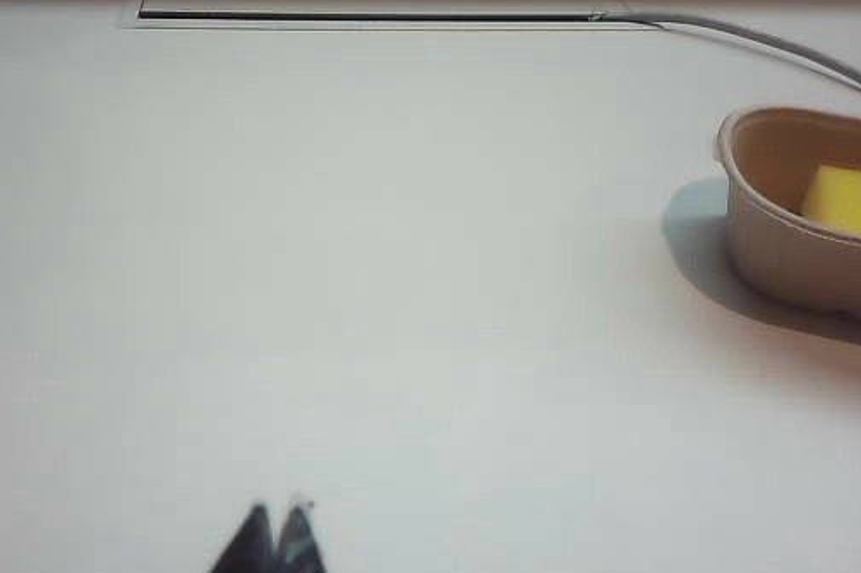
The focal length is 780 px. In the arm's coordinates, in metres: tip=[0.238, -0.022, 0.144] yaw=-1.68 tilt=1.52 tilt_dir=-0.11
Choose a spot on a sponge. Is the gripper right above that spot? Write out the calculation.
Sponge: pixel (851, 201)
Spot straight below the gripper: below the picture
Offset right in the picture ≈ 0.217 m
Offset up in the picture ≈ 0.227 m
Picture right, in the arm's axes = (cos(yaw), sin(yaw)) = (cos(-1.68), sin(-1.68)) = (-0.109, -0.994)
Picture up, in the arm's axes = (-sin(yaw), cos(yaw)) = (0.994, -0.109)
Move = offset right × picture right + offset up × picture up = 0.217 × (-0.109, -0.994) + 0.227 × (0.994, -0.109) = (0.202, -0.240) m
New position = tip + move = (0.238, -0.022) + (0.202, -0.240) = (0.440, -0.262) m
Distance to move = √(0.202² + (-0.240)²) = 0.314 m
Lined up (within 0.02 m)? 0.314 ≥ 0.02, so no
